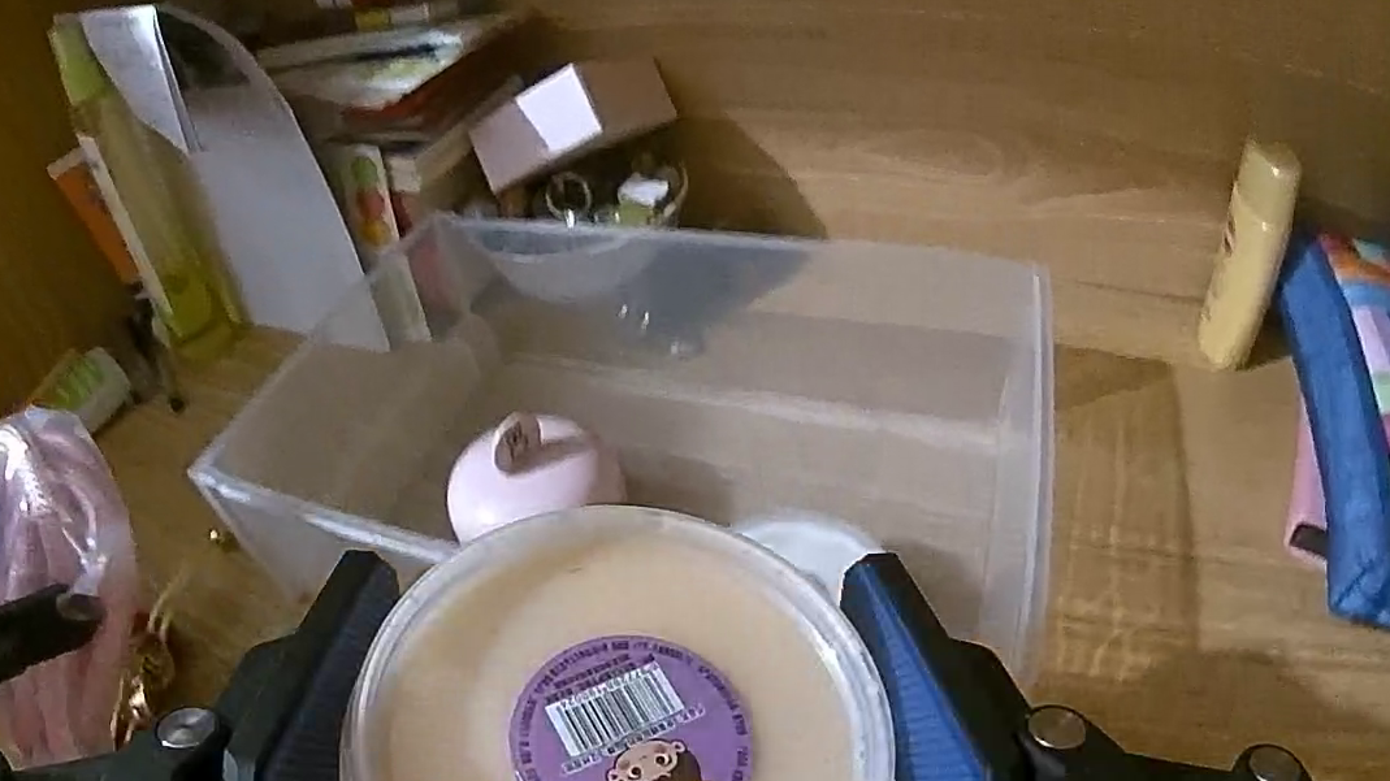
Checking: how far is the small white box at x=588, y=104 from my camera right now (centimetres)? 32.9
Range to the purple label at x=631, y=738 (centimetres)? 8.8
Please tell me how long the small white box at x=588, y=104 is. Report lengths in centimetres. 9.7
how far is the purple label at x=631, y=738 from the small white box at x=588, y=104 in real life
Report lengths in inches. 11.3
